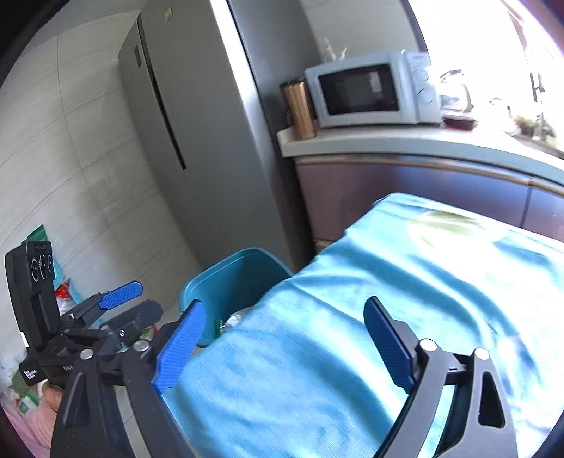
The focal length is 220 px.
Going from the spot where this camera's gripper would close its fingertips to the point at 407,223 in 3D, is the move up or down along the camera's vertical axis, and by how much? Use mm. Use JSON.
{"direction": "up", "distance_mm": 68}

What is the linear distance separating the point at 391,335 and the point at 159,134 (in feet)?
3.86

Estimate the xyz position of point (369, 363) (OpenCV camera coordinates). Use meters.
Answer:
(0.074, 0.101, 0.154)

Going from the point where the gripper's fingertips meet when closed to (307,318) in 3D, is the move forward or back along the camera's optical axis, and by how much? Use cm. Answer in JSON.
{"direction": "forward", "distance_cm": 8.7}

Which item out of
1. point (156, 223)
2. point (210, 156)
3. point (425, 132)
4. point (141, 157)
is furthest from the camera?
point (156, 223)

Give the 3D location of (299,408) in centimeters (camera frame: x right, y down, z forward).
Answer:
(1.4, 13.7, 14.3)

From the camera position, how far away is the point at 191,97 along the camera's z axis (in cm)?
60.0

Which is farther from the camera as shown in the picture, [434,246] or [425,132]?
[425,132]

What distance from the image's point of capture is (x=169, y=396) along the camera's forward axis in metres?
0.17

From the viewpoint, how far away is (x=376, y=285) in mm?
226

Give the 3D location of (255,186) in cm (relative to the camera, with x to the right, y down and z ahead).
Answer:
(-9.4, -19.4, 71.0)

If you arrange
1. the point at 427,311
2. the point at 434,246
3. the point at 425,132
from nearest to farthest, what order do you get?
1. the point at 427,311
2. the point at 434,246
3. the point at 425,132

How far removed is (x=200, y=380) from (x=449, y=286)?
286 millimetres

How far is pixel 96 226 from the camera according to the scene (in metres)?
0.93

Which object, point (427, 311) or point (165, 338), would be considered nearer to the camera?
point (165, 338)

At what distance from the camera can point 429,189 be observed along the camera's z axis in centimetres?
45.6

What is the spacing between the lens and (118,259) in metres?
1.06

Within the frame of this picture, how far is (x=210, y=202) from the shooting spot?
3.087 ft

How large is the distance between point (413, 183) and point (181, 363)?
0.59m

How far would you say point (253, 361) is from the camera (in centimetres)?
19.2

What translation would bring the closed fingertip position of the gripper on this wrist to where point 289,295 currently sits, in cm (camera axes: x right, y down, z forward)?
(0.7, 2.4, 12.2)

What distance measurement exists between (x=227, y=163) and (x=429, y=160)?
63.9 centimetres

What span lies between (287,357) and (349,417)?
0.08m

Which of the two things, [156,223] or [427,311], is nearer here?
[427,311]

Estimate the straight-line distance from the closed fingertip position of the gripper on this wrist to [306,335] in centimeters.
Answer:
9.0

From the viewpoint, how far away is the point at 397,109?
0.51 metres

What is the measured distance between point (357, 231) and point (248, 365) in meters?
0.23
